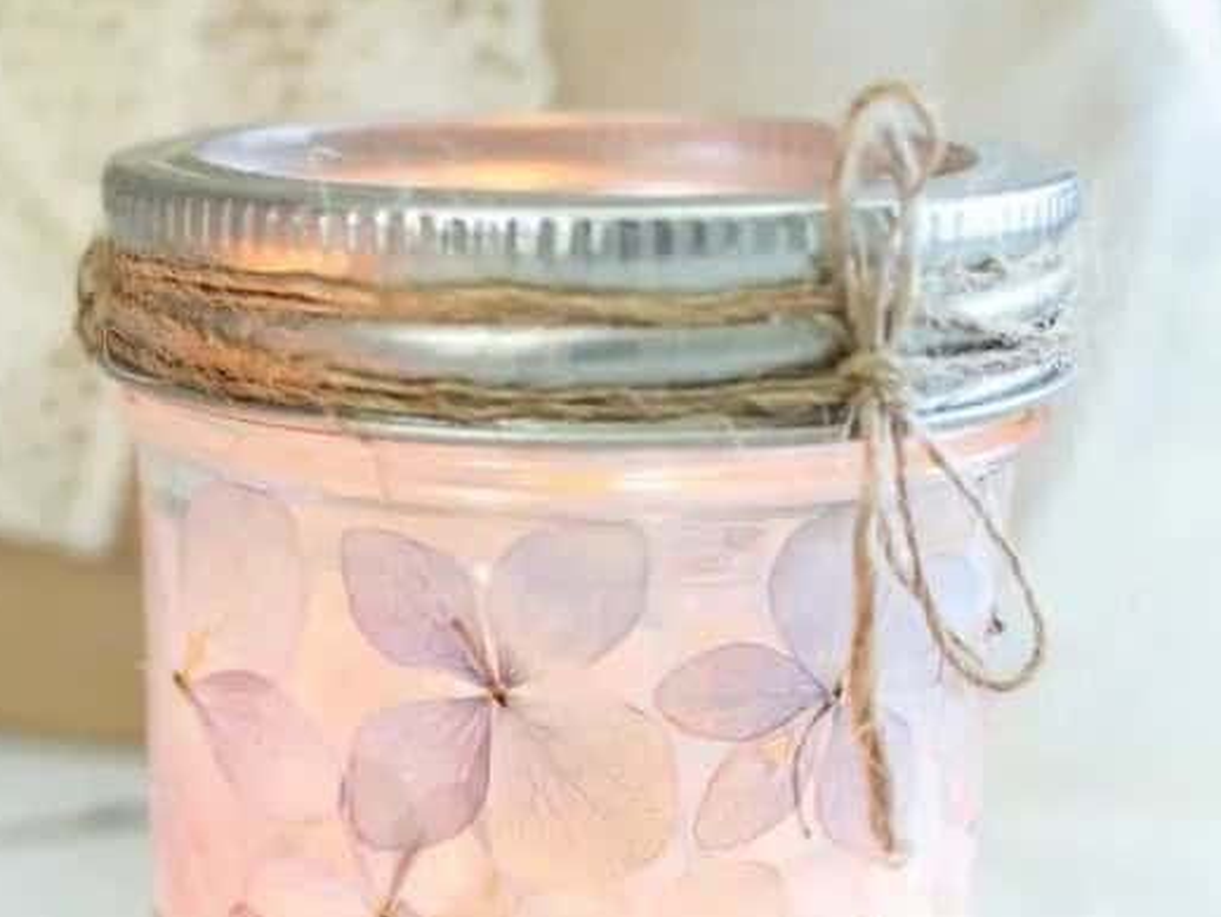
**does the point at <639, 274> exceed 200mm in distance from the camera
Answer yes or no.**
Yes.

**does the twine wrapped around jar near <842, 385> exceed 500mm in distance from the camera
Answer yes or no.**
No.

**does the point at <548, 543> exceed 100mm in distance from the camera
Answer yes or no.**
Yes.

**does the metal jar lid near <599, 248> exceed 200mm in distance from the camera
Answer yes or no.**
Yes.

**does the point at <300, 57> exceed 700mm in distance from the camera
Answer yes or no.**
No.

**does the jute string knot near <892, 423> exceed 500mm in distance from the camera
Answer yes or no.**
No.

